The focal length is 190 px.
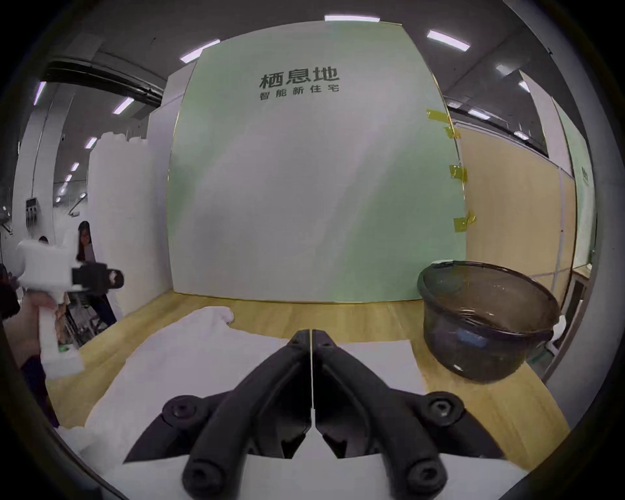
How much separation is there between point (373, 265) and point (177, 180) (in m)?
0.80

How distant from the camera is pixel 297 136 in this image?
20.70 inches

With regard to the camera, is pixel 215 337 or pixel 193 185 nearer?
pixel 215 337

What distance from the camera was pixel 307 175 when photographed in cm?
53.6

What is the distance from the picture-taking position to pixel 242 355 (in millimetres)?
344

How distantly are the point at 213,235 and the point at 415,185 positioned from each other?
2.276 feet

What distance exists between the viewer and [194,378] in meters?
0.26

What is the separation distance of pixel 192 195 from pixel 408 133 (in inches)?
31.37

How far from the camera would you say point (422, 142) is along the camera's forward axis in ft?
1.58

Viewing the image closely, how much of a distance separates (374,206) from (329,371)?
522 mm

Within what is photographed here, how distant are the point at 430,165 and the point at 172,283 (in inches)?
44.73

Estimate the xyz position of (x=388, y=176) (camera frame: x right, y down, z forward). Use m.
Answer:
(0.233, -0.226, 0.510)

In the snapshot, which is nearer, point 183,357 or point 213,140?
point 183,357

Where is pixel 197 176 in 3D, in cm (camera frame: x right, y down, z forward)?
(-42.8, -27.6, 57.0)

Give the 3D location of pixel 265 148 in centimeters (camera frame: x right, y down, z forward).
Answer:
(-15.5, -33.8, 53.9)

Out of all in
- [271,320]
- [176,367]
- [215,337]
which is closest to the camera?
[176,367]

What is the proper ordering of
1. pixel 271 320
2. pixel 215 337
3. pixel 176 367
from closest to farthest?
pixel 176 367, pixel 215 337, pixel 271 320

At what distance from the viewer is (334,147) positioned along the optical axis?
518 millimetres

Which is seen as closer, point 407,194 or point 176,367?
point 176,367

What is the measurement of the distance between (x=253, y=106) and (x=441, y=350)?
90.5 centimetres

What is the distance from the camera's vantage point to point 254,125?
0.54 m

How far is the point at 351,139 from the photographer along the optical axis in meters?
0.51

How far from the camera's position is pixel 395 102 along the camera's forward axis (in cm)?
47.5
